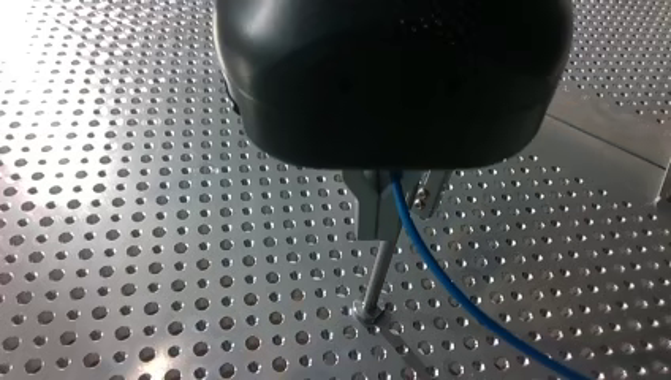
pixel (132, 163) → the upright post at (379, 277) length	20.9 cm
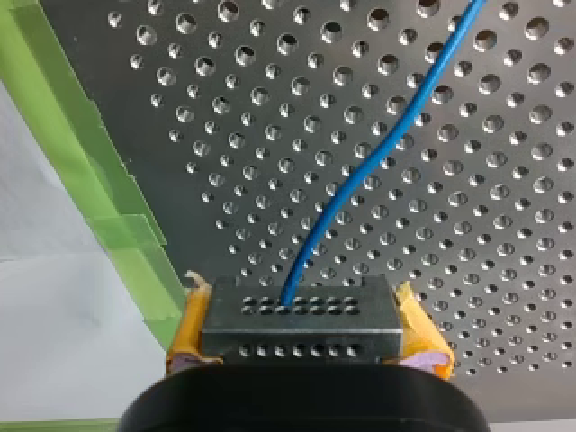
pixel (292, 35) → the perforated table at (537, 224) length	16.1 cm
